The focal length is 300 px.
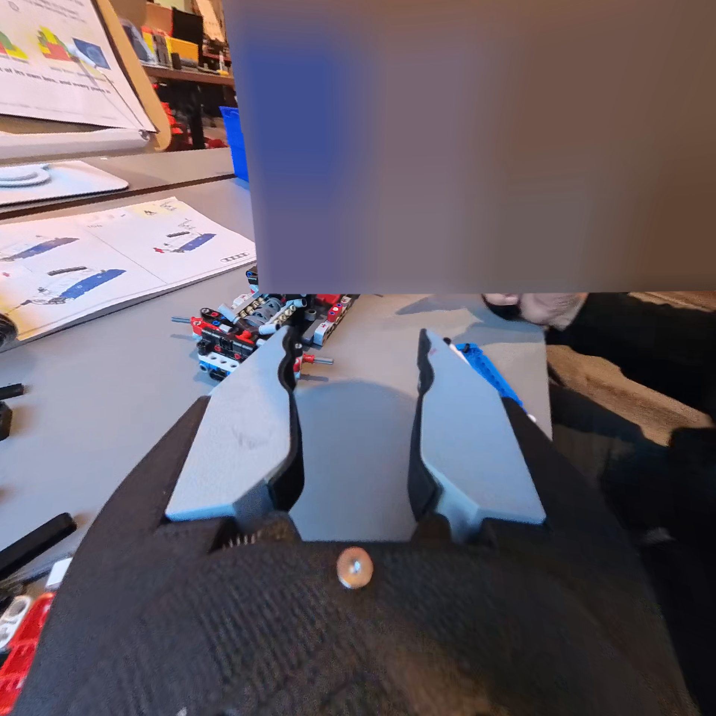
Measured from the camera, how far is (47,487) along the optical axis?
0.498ft

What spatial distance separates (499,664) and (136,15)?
2363mm

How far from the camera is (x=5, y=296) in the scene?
23.6 centimetres

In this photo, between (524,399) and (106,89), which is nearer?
(524,399)

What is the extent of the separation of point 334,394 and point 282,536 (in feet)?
0.57

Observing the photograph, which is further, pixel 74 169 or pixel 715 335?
pixel 74 169

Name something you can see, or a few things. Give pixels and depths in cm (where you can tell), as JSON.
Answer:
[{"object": "blue beam", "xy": [484, 364]}, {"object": "open instruction booklet", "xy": [116, 256], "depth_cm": 30.5}, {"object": "grey table", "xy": [116, 387], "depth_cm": 20.0}]

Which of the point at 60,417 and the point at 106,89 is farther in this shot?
the point at 106,89

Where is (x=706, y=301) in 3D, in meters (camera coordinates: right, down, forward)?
(2.878, -0.466, 2.478)

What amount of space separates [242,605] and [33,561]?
159mm

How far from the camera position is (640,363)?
333 mm

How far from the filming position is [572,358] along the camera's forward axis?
1.58 m

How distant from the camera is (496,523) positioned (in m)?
0.06

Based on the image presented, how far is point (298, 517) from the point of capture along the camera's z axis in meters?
0.16

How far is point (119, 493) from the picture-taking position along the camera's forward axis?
2.55 inches

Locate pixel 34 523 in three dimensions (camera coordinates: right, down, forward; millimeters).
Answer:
(-151, 78, 141)

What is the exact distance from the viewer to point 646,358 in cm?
32.6

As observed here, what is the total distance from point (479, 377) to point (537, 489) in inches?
1.59
